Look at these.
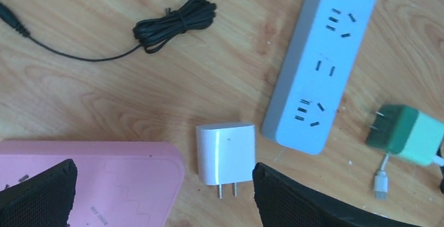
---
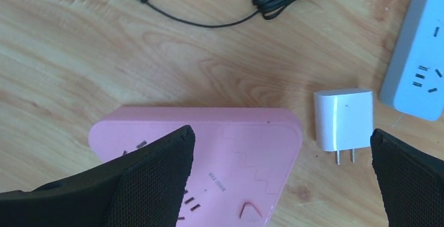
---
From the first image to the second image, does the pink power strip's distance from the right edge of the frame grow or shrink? shrink
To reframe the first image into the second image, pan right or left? left
